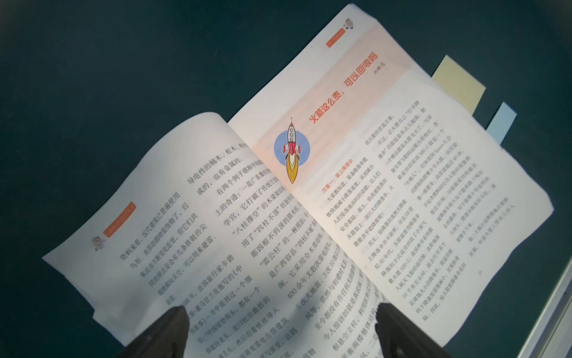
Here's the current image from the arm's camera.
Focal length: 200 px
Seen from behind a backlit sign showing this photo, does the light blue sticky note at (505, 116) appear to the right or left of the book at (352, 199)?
left
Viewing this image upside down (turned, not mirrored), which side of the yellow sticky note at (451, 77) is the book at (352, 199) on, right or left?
right
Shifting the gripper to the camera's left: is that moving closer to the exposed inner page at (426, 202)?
no
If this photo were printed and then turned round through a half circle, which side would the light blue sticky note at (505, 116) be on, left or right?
left
